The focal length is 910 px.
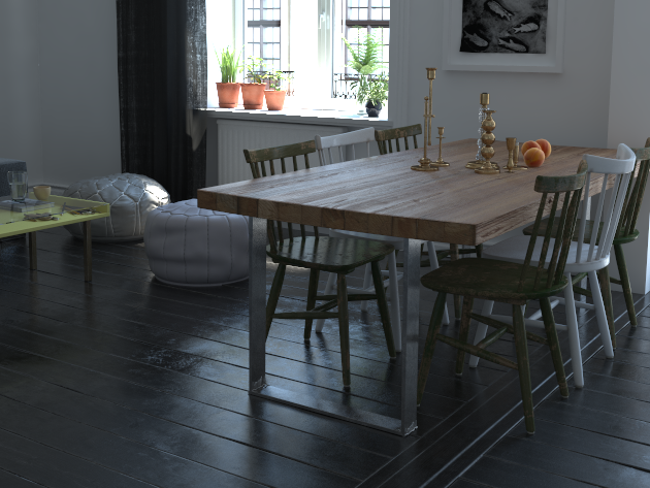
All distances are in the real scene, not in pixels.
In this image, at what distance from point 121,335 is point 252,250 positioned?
1011 mm

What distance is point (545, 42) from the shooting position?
15.6 ft

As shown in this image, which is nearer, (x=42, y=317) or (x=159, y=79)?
(x=42, y=317)

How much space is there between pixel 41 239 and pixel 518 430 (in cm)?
362

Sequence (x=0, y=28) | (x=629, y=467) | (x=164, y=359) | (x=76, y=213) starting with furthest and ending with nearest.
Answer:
(x=0, y=28) → (x=76, y=213) → (x=164, y=359) → (x=629, y=467)

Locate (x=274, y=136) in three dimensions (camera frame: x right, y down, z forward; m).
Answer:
(-0.32, -0.70, 5.86)

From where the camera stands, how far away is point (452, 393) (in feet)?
10.6

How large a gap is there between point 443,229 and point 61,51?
16.5ft

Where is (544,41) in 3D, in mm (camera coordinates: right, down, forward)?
(1161, -1070, 4744)

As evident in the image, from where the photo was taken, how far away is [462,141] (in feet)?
15.4

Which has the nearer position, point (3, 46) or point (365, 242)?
point (365, 242)

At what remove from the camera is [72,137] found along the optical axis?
6.88 m

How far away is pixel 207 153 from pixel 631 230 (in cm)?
334

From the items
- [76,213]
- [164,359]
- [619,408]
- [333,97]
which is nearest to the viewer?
[619,408]

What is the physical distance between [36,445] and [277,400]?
792mm

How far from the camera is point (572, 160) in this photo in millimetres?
3990

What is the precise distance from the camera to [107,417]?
2999 millimetres

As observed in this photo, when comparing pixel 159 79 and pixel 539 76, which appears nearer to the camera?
pixel 539 76

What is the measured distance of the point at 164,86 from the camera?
611cm

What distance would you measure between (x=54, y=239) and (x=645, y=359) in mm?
3583

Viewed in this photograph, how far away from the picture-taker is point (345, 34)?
235 inches

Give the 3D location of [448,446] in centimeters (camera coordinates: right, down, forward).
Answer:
(37, 61, 281)

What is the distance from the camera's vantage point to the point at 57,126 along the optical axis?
6952 millimetres
